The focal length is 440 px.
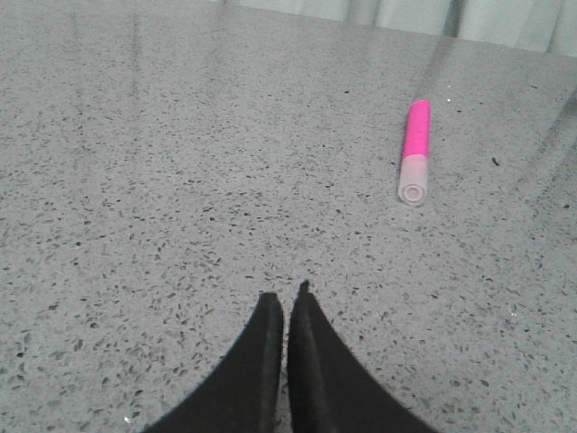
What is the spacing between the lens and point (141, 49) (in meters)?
0.380

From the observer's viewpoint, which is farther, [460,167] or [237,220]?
[460,167]

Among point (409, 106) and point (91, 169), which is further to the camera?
point (409, 106)

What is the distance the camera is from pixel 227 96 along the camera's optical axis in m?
0.330

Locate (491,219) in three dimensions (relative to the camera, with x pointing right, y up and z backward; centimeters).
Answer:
(11.4, -1.2, -25.2)

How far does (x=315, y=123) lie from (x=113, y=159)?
14.1 cm

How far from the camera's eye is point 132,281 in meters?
0.175

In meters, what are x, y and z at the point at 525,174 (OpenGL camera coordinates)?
(0.160, 0.016, -0.304)

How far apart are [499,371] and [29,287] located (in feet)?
0.582

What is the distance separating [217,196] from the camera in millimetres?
228

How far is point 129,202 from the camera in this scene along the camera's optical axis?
213mm

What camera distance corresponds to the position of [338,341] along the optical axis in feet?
0.290

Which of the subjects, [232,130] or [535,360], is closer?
[535,360]

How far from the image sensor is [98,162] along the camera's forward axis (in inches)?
9.26

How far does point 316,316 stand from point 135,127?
0.694ft

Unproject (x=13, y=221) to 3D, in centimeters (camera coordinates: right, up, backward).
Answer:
(-11.7, -1.0, -19.1)

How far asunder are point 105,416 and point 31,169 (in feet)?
0.459

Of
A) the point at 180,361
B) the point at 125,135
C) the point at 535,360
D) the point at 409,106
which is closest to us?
the point at 180,361

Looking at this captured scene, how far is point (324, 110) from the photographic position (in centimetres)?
33.8

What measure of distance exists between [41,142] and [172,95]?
100mm

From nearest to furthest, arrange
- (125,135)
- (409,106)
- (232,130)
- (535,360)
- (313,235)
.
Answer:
(535,360) → (313,235) → (125,135) → (232,130) → (409,106)

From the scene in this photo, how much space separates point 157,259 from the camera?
0.186 m

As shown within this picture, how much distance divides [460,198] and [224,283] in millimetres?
156
